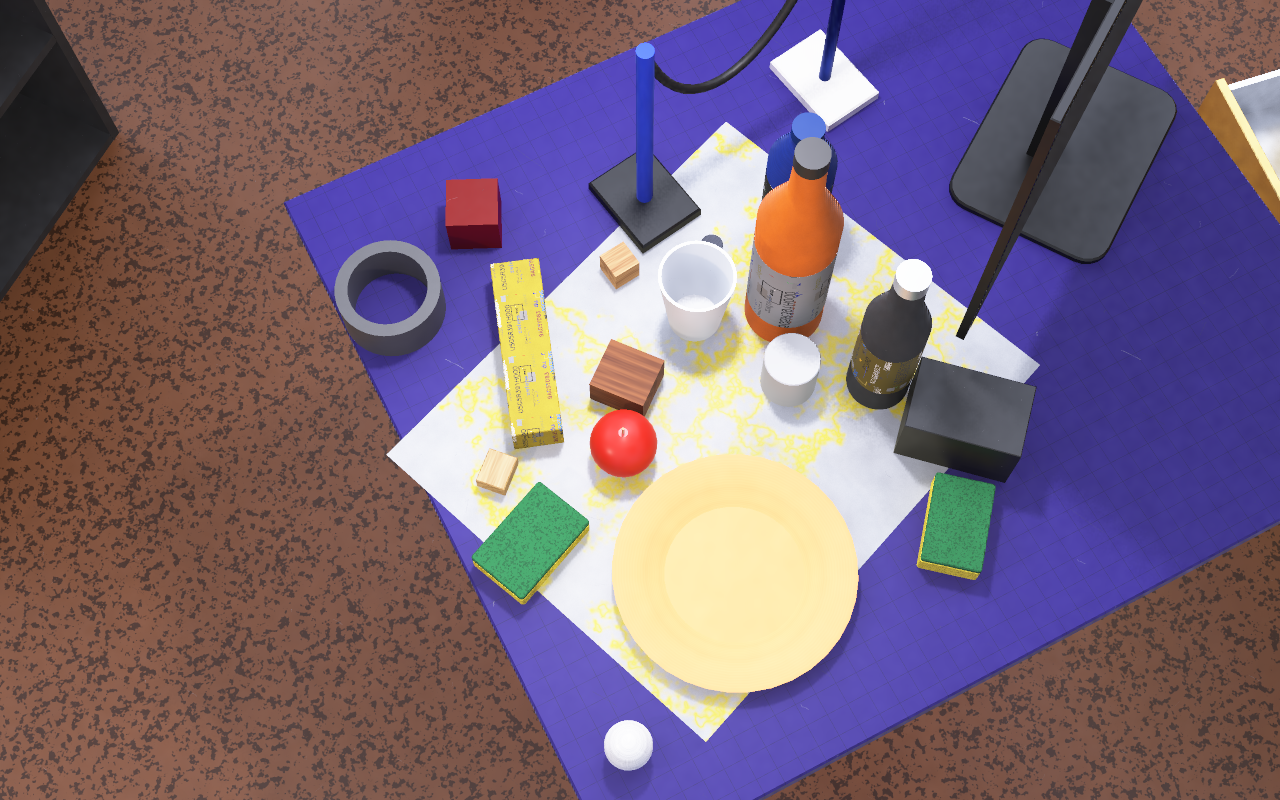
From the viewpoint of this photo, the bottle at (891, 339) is 1.45 m away.
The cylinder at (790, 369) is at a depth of 1.54 m.
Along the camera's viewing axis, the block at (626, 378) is 1.56 m out.
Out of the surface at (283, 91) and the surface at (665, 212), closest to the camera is the surface at (665, 212).
